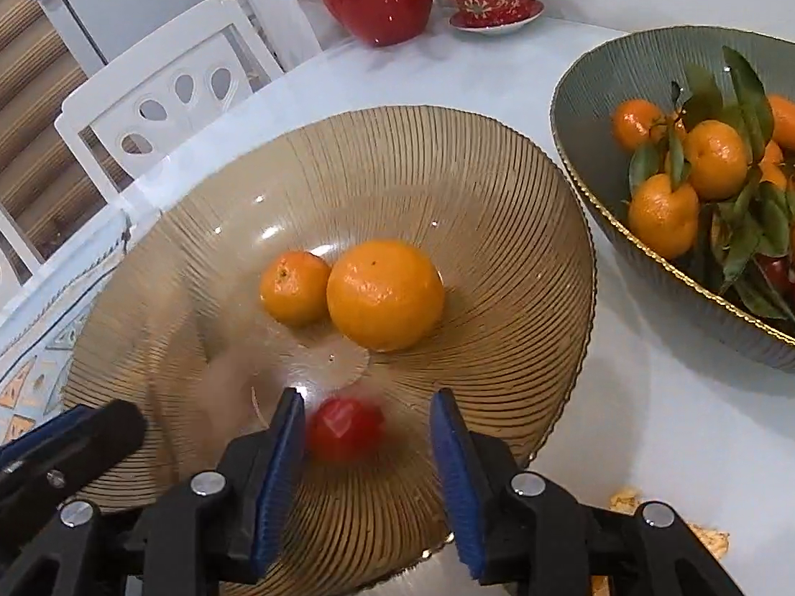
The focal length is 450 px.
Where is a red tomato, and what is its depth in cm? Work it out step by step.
Location: (345, 428)
Endpoints: (342, 462), (348, 396)
Span in pixels = sqrt((348 - 342)^2 + (462 - 396)^2) = 66 px
Real span: about 2.8 cm
Distance = focal length * real span / span in pixels = 450 * 2.8 / 66 = 19.1 cm
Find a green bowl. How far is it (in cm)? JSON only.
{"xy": [636, 65], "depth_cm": 21.7}
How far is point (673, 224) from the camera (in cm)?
15.8
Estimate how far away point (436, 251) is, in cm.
24.5
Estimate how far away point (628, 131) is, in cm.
20.6
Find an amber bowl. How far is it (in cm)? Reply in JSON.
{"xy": [177, 337], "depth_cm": 27.1}
